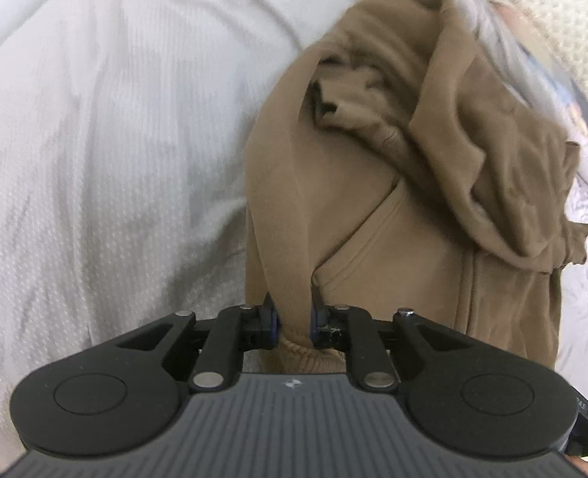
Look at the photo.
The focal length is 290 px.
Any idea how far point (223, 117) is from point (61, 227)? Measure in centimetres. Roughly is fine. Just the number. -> 17
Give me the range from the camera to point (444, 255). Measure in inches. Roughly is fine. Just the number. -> 11
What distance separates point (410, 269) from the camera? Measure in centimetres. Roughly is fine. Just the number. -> 26
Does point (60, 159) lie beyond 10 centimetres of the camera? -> yes
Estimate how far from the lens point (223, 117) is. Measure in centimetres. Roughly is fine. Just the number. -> 24
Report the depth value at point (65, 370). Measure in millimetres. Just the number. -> 53
